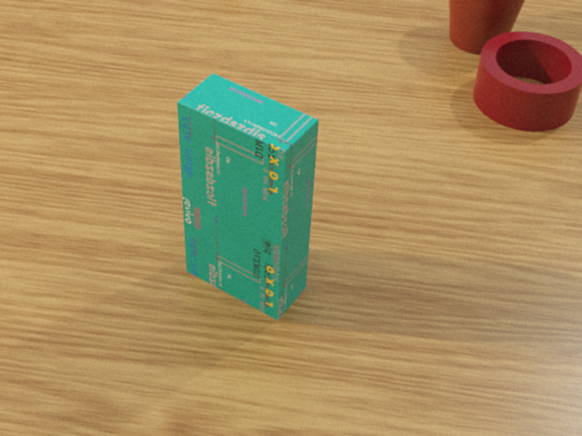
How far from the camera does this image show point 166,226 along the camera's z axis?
0.848 m

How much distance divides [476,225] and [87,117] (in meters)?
0.390

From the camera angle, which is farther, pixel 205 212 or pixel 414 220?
pixel 414 220

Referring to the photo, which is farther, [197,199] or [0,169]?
[0,169]

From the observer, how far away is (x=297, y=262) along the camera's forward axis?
0.760m

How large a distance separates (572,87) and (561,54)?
6.1cm

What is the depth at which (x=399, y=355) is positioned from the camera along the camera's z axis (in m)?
0.758

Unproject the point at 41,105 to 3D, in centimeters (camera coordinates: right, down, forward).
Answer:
(-24.8, -11.2, 95.9)

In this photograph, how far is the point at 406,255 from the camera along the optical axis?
0.834 m

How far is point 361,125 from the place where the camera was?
0.957 meters

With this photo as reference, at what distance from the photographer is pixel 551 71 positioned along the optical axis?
100.2 centimetres

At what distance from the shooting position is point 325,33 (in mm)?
1069

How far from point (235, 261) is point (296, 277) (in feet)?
0.168

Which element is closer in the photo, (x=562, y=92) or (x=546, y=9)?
(x=562, y=92)

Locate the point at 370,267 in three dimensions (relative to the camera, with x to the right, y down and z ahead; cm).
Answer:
(6.8, 4.2, 82.3)

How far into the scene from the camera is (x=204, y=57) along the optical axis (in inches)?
40.44

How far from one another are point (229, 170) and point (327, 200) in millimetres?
200
